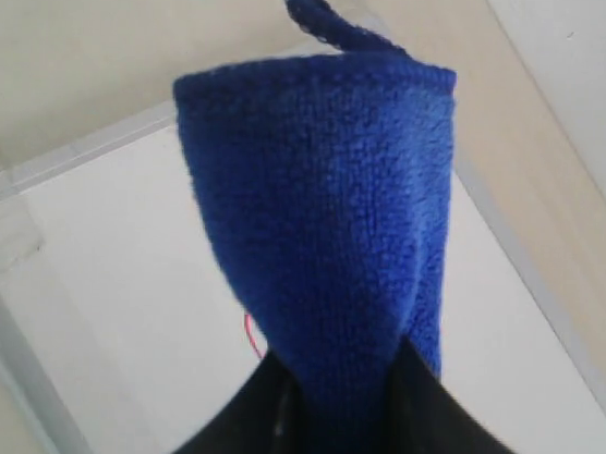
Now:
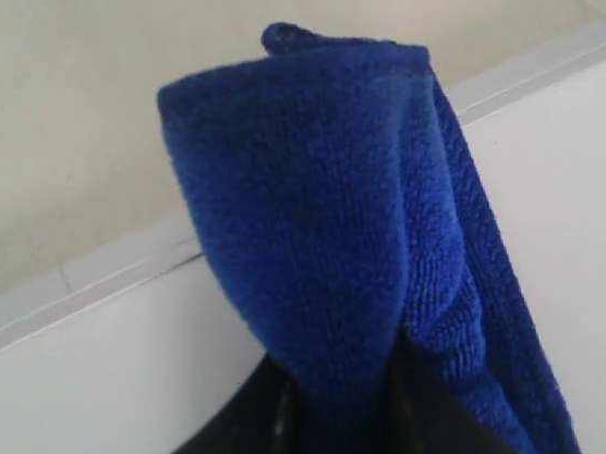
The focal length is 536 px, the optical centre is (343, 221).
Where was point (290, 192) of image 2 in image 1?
moved
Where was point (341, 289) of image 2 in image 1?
moved
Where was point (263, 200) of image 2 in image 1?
moved
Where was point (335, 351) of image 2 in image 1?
moved
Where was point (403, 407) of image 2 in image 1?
on the gripper
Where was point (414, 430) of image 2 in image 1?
on the gripper
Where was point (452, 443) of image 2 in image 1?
on the gripper
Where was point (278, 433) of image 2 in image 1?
on the gripper
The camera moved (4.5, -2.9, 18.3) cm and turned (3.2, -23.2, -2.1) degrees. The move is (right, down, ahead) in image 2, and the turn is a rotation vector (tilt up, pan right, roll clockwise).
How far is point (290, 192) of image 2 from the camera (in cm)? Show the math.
Same point in image 1: it moved, so can't triangulate
Depth ≈ 8.0 cm
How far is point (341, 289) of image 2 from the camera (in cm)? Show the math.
Same point in image 1: it moved, so can't triangulate
Depth ≈ 8.3 cm
